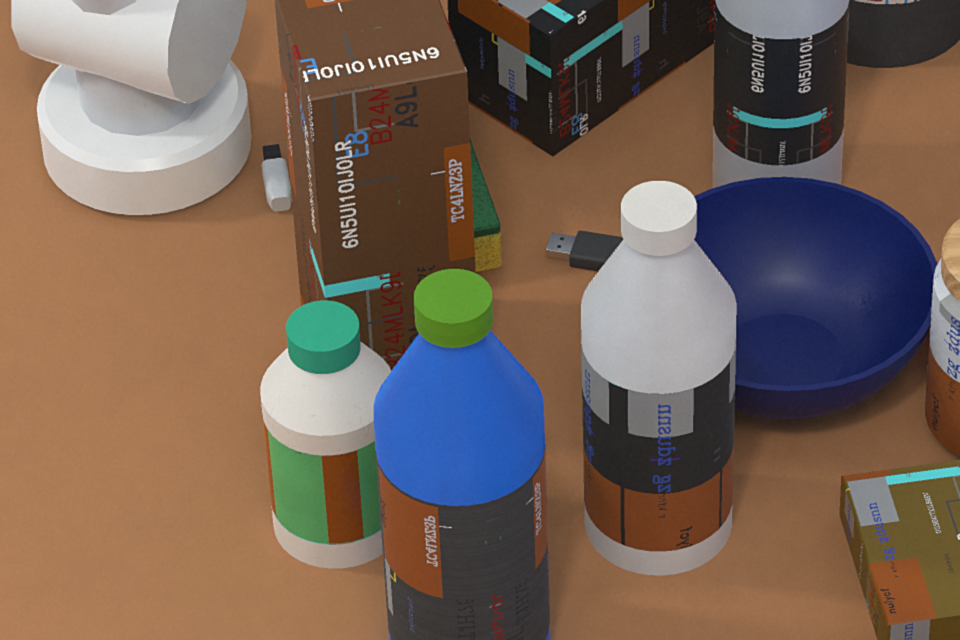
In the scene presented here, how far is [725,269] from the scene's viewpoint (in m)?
1.770

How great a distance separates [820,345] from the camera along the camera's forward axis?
1751 mm

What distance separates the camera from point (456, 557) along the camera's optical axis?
1.550 m

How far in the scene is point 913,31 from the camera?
187.8cm

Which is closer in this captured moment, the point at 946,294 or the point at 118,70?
the point at 946,294

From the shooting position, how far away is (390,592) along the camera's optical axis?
62.77 inches

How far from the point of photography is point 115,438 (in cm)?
172.9

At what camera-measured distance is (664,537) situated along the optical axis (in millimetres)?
1644

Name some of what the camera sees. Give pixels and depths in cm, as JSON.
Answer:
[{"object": "bottle", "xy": [462, 476], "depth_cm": 151.7}]

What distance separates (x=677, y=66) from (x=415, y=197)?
0.940 feet

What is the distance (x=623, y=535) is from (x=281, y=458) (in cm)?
14.8

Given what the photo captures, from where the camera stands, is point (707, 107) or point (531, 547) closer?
point (531, 547)

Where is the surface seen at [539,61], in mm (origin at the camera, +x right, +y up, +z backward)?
(28, 120, -1817)

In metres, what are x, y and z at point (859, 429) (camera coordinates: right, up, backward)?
(0.166, -0.048, -1.719)

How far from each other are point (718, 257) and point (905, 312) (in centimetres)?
9.0

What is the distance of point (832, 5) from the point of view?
5.673 feet

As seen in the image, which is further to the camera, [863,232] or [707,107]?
[707,107]

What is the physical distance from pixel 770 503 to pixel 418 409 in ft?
0.770
